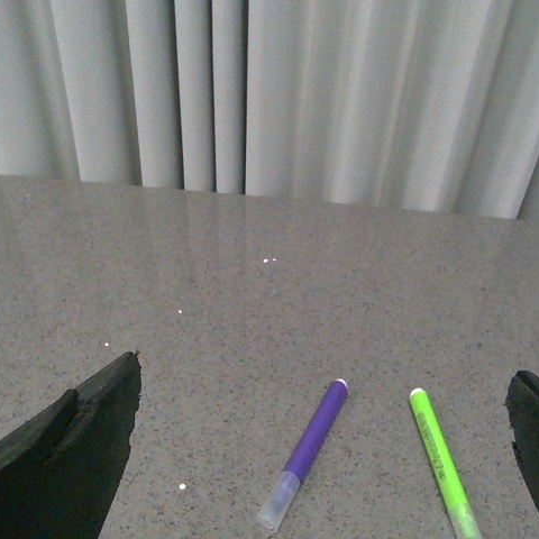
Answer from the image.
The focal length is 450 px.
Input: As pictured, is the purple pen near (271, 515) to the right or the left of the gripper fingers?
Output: Left
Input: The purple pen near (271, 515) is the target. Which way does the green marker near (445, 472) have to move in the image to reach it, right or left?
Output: Left
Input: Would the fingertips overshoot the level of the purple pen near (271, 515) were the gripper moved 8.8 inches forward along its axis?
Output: Yes
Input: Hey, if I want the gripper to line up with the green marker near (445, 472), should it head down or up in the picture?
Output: Down
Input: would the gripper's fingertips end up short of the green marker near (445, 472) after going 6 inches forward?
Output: No
